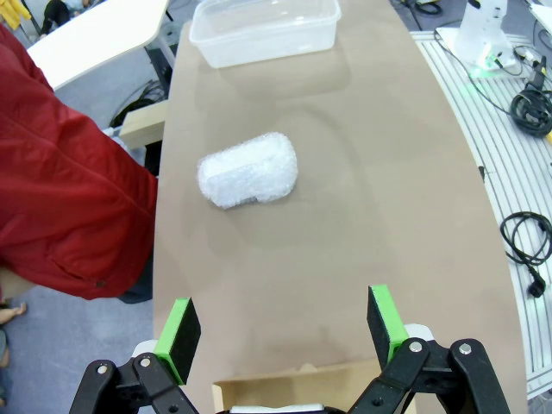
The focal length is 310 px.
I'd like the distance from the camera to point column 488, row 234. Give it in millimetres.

~439 millimeters

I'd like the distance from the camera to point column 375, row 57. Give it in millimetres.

~619 millimeters

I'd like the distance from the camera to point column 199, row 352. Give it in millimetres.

~447 millimeters

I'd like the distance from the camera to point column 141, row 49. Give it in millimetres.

~2297 millimeters

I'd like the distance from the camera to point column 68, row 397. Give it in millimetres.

~1306 millimeters

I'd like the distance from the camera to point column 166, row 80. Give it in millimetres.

~1692 millimeters

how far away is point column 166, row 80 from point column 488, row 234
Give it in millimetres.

~1818 millimeters

